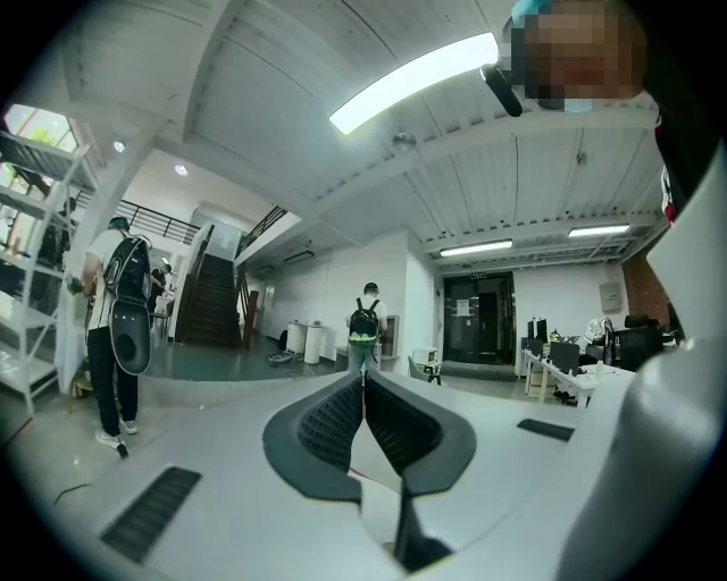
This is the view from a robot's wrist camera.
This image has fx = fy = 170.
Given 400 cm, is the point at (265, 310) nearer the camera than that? no
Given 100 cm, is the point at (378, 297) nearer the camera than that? no
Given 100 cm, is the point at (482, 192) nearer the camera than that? no
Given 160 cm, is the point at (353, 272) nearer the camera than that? no
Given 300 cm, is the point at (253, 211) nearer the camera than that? no
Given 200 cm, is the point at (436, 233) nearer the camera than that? no
